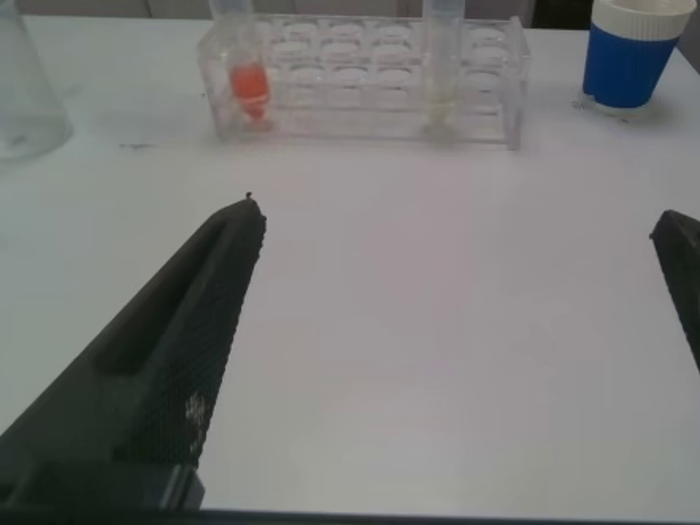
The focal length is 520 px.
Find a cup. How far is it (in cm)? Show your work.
Location: (626, 81)
Opposite edges: (590, 40), (672, 50)
Size in pixels = √((672 - 590)² + (50 - 40)²) = 83 px
Physical size ≈ 6.3 cm
Depth = focal length × physical size / size in pixels = 520 × 6.3 / 83 = 39.5 cm
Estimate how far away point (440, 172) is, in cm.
38.1
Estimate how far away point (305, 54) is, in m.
0.373
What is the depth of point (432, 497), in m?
0.220
